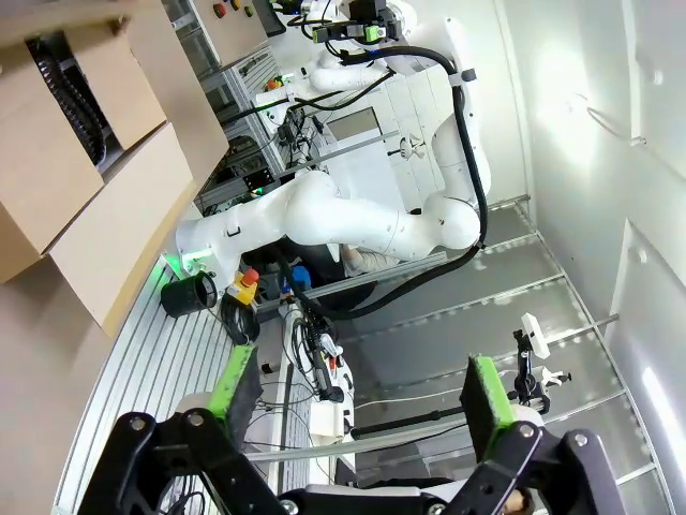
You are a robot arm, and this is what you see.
* **point (548, 103) depth:** 2.69 meters
* **camera range to point (561, 401):** 2.42 meters
* **point (546, 69) ↔ point (548, 103) distance:** 0.30 meters
* **estimated depth of point (551, 336):** 2.78 meters
* **measured depth of point (490, 280):** 3.34 meters
